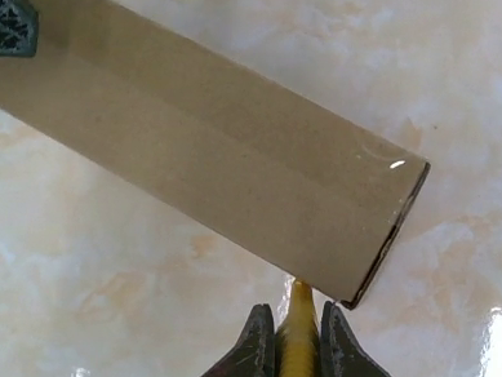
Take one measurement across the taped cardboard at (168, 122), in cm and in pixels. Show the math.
Physical span ≈ 4.8 cm
Edge pixels: (134, 183), (209, 52)
Apparent span = √((209 − 134)² + (183 − 52)²) = 151 px
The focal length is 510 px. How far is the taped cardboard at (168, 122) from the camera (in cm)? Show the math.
Depth = focal length × physical span / apparent span = 510 × 4.8 / 151 = 16.2 cm
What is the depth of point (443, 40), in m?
0.251
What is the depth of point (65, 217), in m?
0.263
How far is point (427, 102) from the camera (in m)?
0.249
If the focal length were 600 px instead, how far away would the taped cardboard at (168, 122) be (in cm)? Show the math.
Depth = focal length × physical span / apparent span = 600 × 4.8 / 151 = 19.1 cm
